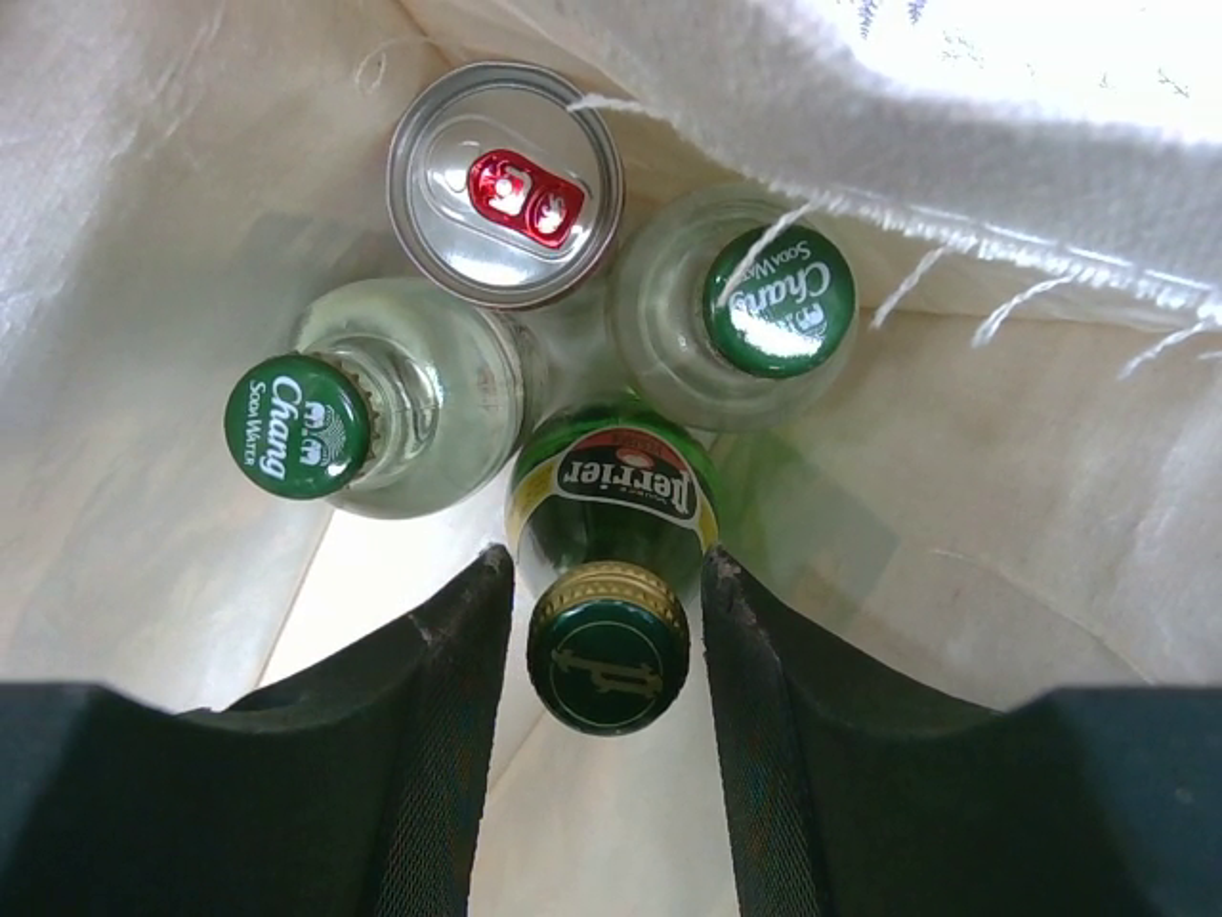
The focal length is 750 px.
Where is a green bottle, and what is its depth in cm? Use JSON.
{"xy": [608, 514], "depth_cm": 16.9}
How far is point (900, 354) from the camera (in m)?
0.177
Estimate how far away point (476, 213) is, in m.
0.163
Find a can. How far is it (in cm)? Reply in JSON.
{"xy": [503, 180], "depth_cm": 16.0}
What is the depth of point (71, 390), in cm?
10.8
